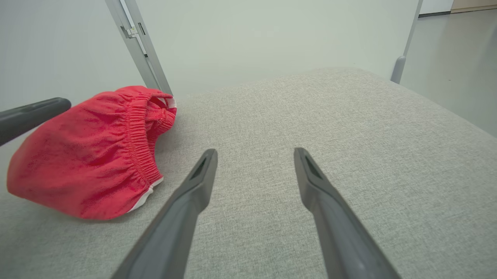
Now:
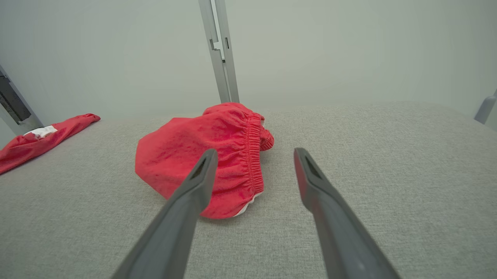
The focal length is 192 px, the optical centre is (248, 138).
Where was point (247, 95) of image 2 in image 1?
[177, 83]
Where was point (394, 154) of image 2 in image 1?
[302, 116]
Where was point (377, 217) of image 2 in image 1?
[279, 177]
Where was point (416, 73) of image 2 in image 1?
[334, 42]
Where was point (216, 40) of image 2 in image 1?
[129, 26]
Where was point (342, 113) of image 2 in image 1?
[261, 86]
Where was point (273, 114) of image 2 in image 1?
[195, 98]
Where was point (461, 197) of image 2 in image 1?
[356, 144]
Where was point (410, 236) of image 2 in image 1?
hidden
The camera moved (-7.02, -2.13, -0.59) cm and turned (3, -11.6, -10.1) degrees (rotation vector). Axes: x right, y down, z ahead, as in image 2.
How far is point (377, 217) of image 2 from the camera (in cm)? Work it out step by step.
Same point in image 1: (279, 177)
Lens distortion: small
With the camera's turn undone = (279, 177) rotated by (-3, 11.6, 10.1) degrees = (312, 199)
Disparity in x = 312 - 377 = -65 px
Pixels from centre = 312 - 248 = 64 px
Depth = (focal length * move right - pixels from centre * move ahead) / disparity = (192 * (-7.02) - 64 * (-0.59)) / (-65) = (-1347.84 - (-37.76)) / (-65) = -1310.08 / (-65) = 20.2 cm
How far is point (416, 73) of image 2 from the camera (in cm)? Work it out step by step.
Same point in image 1: (334, 42)
Lens distortion: too large to triangulate
Depth by eye: about 64.0 cm
